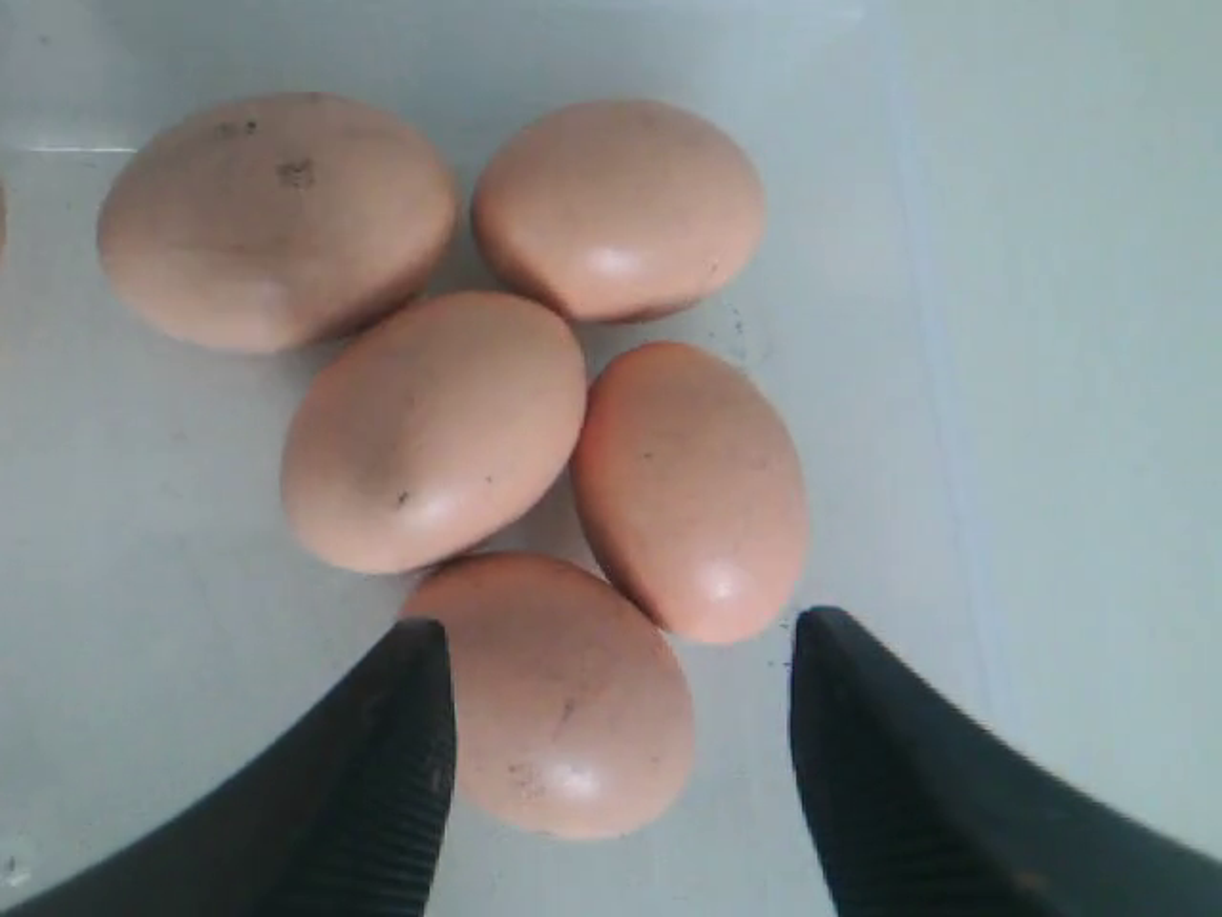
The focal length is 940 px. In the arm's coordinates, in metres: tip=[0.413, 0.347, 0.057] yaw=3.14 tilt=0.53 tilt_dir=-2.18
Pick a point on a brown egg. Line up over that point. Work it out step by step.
Brown egg: at (617, 211)
Going straight down, the gripper lands at: (548, 643)
Offset right in the image: about 0.012 m
Offset up in the image: about 0.073 m
Image right, in the arm's axes = (cos(yaw), sin(yaw)) = (cos(3.14), sin(3.14)) = (-1.000, 0.002)
Image up, in the arm's axes = (-sin(yaw), cos(yaw)) = (-0.002, -1.000)
Move = offset right * image right + offset up * image up = 0.012 * (-1.000, 0.002) + 0.073 * (-0.002, -1.000) = (-0.012, -0.073) m
Target = tip + move = (0.413, 0.347) + (-0.012, -0.073) = (0.401, 0.274) m
Distance to move = sqrt((-0.012)^2 + (-0.073)^2) = 0.074 m
Already lined up (within 0.02 m)? 0.074 >= 0.02, so no
